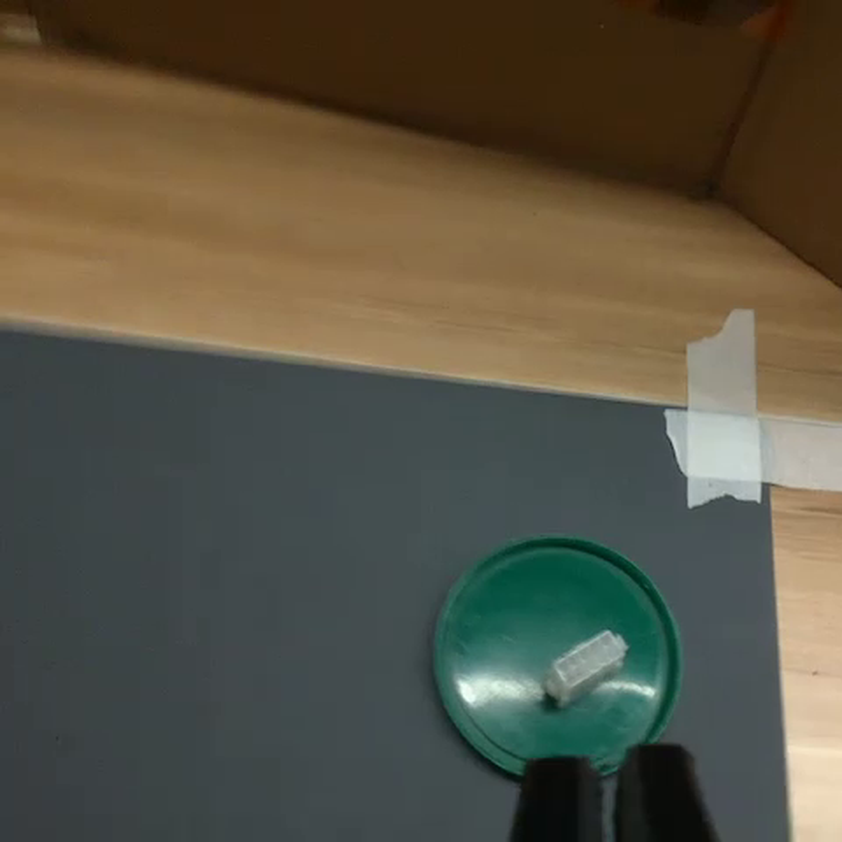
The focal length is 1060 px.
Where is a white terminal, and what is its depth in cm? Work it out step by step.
Location: (583, 667)
Edges: (546, 693), (623, 639)
Apparent size = sqrt((623 - 546)**2 + (693 - 639)**2) = 94 px
Real size ~ 3.2 cm
Depth = focal length * real size / apparent size = 1060 * 3.2 / 94 = 36.1 cm
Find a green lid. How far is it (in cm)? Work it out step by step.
Location: (516, 630)
Edges: (434, 656), (679, 656)
Apparent size = 679 - 434 = 245 px
Real size ~ 8.7 cm
Depth = focal length * real size / apparent size = 1060 * 8.7 / 245 = 37.6 cm
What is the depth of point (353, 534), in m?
0.389
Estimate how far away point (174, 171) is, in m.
0.458
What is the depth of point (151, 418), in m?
0.400
